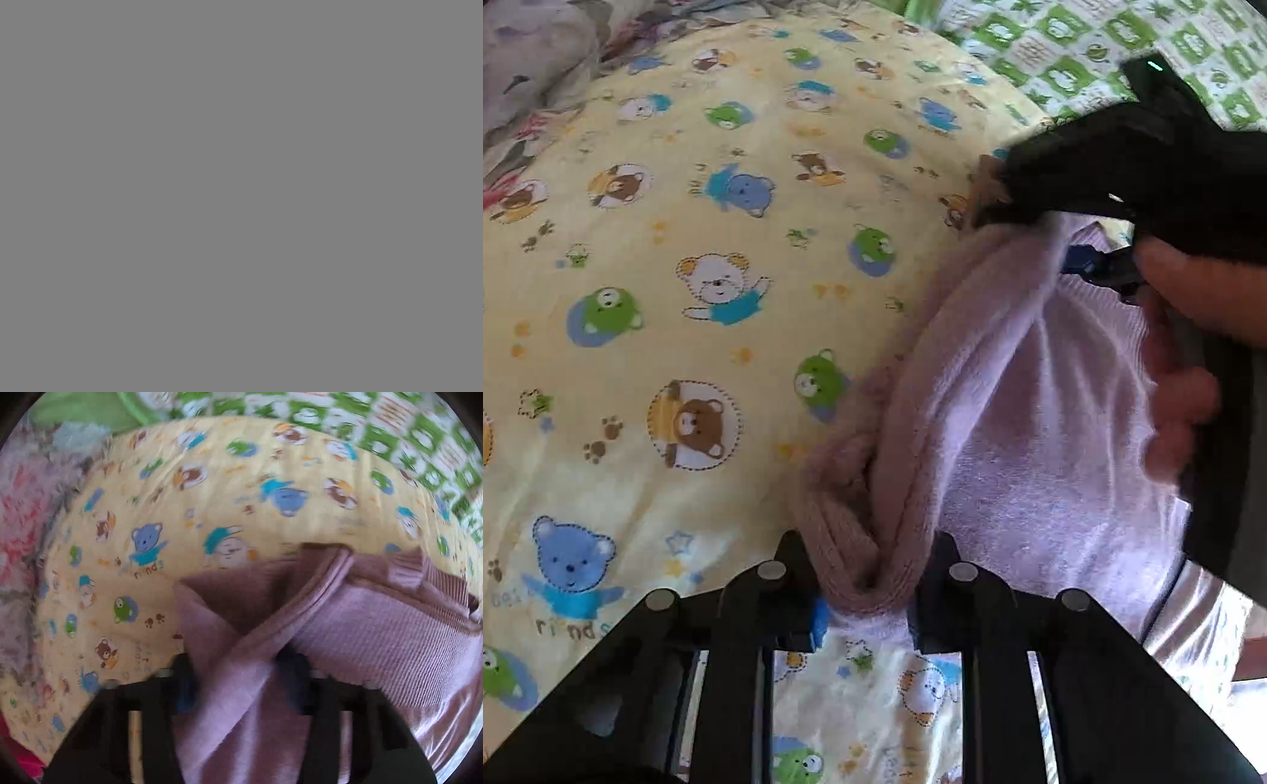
(1) In this picture, how far from the camera is the yellow bear-print sheet at (211, 497) (m)?
Solution: 0.114 m.
(2) Work out how far the spot at pixel (94, 558) is from the camera's viewpoint. Measure in m.
Solution: 0.124 m.
(3) How far away from the viewer does the spot at pixel (201, 550) sit (m)?
Solution: 0.113 m.
(4) what depth is the spot at pixel (97, 508) at
Measure in m.
Solution: 0.128 m.
